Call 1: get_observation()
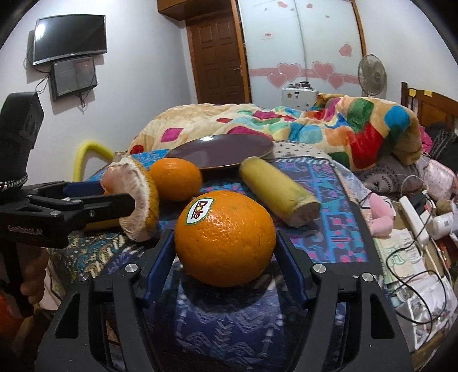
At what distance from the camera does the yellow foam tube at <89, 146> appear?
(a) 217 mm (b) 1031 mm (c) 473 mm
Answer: (b)
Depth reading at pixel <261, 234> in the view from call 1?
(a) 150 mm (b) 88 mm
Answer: (b)
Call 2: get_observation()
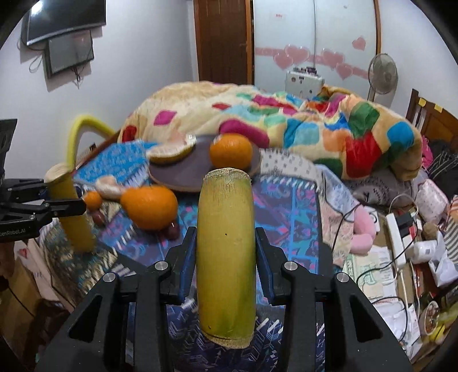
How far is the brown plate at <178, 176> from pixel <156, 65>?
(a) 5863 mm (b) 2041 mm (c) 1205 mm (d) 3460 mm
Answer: (b)
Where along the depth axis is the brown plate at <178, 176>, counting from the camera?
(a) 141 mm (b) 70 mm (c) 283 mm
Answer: (c)
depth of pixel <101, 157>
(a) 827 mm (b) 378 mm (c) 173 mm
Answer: (b)
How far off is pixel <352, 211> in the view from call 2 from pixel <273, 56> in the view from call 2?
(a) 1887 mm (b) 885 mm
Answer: (a)
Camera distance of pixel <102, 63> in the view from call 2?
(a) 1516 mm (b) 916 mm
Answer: (b)
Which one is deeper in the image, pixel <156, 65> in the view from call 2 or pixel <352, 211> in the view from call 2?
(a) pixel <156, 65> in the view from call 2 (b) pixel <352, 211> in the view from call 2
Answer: (a)
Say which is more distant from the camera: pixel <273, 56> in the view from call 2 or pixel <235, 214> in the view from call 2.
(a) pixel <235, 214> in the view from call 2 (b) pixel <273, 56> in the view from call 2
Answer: (b)
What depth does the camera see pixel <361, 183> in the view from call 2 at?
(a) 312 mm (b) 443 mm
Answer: (b)
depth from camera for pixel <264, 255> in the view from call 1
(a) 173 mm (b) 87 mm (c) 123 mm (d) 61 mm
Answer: (b)
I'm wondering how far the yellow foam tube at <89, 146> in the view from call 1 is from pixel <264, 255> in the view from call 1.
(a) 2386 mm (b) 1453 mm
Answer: (b)
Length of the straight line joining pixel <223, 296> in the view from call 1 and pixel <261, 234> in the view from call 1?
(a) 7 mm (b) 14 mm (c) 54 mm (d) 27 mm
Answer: (c)
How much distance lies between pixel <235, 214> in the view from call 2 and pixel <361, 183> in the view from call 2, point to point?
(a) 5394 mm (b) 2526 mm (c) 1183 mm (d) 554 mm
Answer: (d)
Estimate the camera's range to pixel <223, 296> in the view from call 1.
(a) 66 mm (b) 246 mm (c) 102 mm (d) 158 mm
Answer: (c)
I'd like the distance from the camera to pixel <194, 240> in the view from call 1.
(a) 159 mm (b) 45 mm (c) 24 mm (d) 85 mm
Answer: (d)
